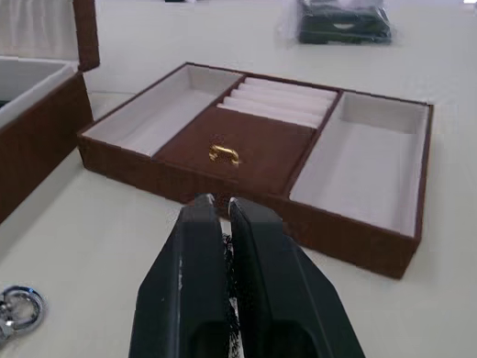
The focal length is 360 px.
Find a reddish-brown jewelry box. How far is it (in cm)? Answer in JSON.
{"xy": [334, 157], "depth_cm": 25.8}
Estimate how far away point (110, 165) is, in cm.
24.0
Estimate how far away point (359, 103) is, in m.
0.280
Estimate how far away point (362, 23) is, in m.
0.455
